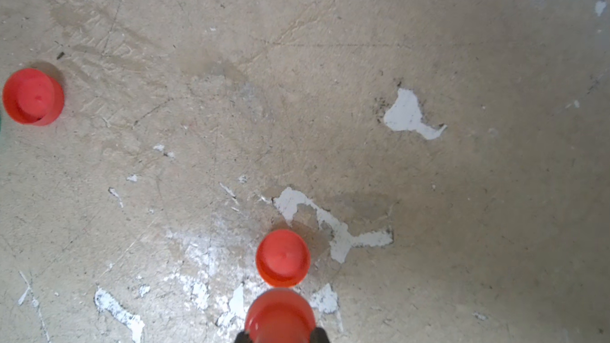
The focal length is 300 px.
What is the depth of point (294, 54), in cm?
15.7
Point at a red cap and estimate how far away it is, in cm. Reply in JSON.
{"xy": [32, 90], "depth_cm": 15.6}
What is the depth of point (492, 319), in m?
0.154
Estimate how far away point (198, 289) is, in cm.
15.6
